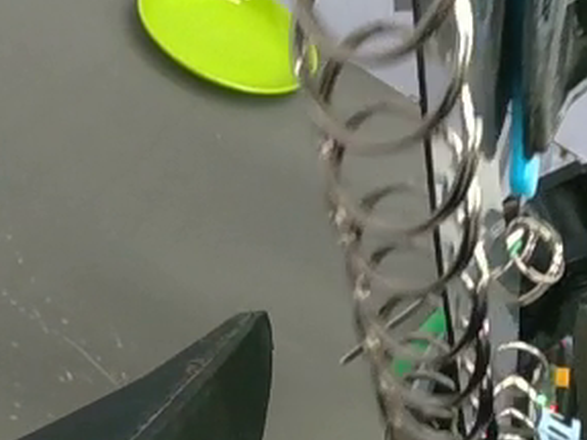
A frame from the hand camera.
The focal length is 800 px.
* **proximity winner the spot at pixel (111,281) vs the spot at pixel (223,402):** The spot at pixel (223,402).
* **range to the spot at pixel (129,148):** 56.1 cm.
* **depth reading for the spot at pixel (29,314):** 45.2 cm.
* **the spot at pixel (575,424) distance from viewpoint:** 55.0 cm.
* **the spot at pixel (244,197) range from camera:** 57.3 cm.
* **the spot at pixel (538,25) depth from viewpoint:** 15.3 cm.
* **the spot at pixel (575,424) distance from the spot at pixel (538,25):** 46.4 cm.
